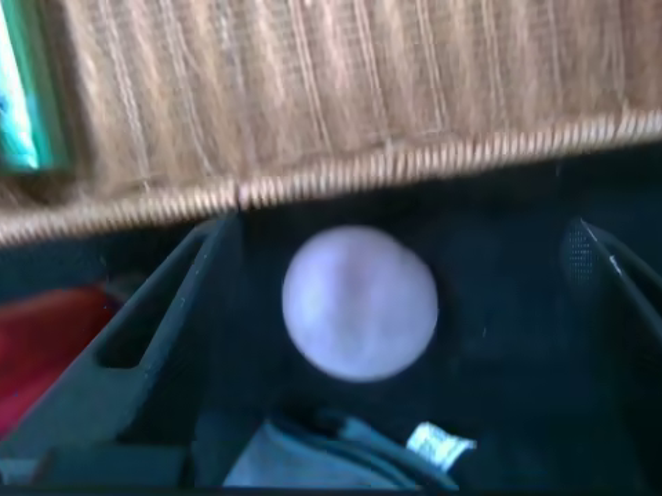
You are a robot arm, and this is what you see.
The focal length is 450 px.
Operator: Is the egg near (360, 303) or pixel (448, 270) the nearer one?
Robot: The egg near (360, 303) sits closer.
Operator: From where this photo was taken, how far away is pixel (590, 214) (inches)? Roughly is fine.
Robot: Maybe 8 inches.
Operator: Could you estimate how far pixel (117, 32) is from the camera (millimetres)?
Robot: About 213 millimetres.
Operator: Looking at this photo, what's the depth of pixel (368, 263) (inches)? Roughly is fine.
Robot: About 7 inches.
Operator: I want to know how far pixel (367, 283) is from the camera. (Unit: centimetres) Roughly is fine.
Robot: Pixel (367, 283) sits about 18 centimetres away.
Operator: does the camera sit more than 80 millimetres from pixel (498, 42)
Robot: Yep.
